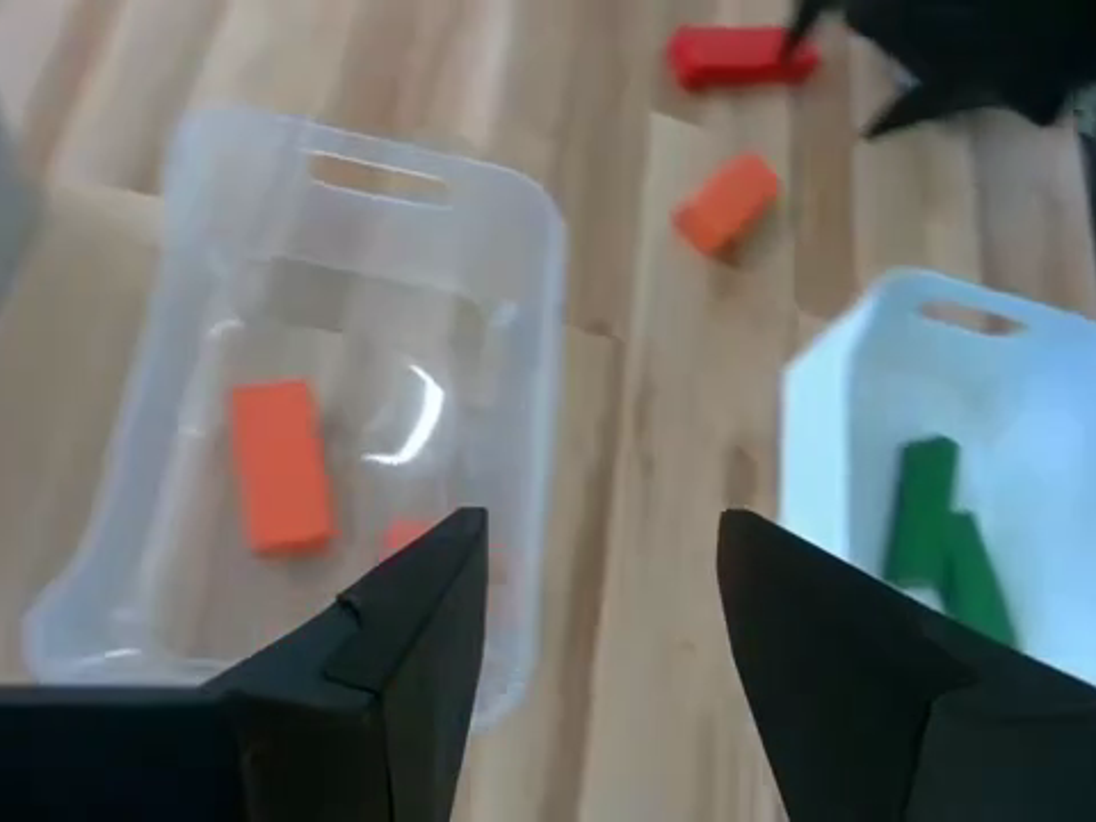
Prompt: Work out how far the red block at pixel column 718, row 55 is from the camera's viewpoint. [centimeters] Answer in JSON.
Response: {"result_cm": 41.8}

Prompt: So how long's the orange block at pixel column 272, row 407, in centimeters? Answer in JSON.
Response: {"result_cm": 6.3}

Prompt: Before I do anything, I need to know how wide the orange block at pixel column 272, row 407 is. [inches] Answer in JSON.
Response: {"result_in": 1.2}

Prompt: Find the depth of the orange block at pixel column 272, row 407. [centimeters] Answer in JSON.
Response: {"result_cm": 27.5}

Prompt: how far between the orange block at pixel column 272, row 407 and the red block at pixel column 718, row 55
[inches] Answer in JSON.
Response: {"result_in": 12.5}

